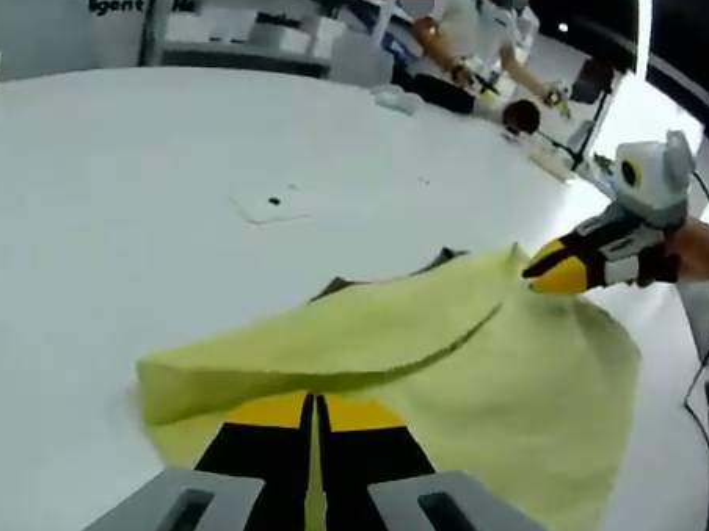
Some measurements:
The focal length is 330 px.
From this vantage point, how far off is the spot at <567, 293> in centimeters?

Approx. 23 cm.

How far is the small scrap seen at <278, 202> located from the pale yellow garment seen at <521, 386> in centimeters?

Approx. 23 cm.

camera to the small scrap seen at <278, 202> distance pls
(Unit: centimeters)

Approx. 26 cm.

